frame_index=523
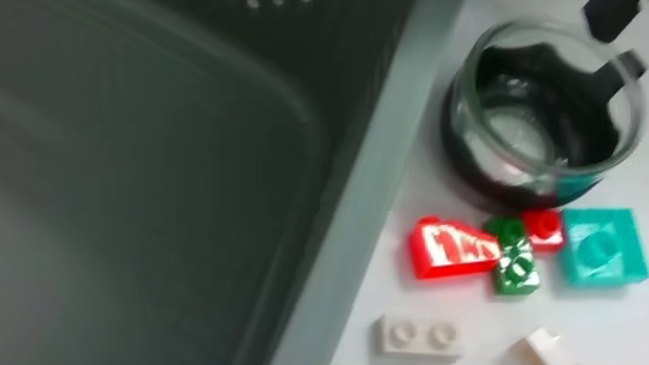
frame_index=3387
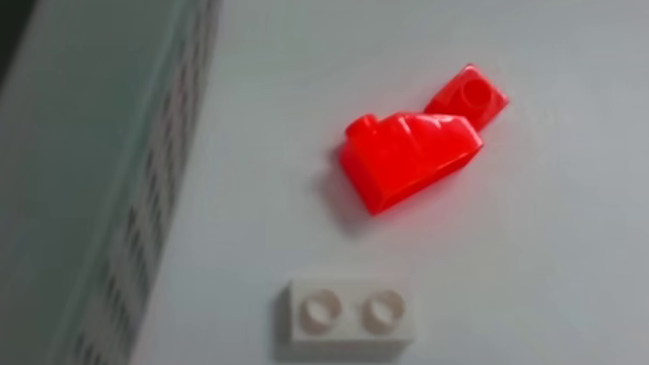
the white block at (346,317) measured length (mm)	30
